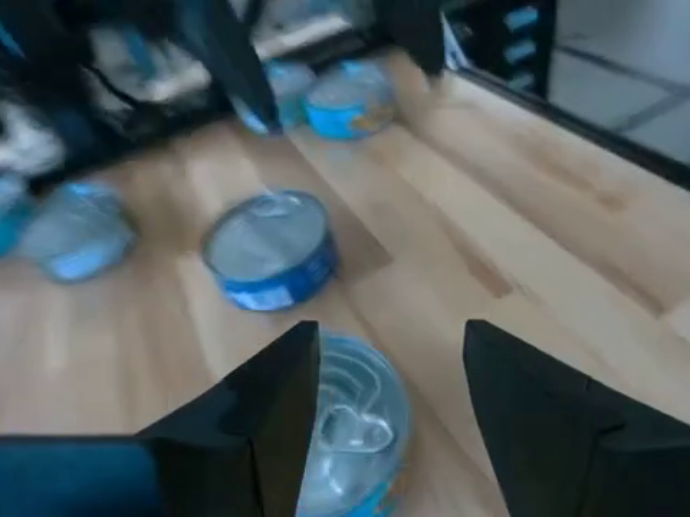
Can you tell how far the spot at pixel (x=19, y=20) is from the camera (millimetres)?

388 millimetres

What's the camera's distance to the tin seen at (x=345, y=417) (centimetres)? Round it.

20 centimetres

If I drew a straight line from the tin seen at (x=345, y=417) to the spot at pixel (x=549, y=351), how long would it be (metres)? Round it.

0.11 metres

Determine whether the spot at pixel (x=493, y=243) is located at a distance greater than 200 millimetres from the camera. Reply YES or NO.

YES

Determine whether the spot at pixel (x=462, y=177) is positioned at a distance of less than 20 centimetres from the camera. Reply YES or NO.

NO

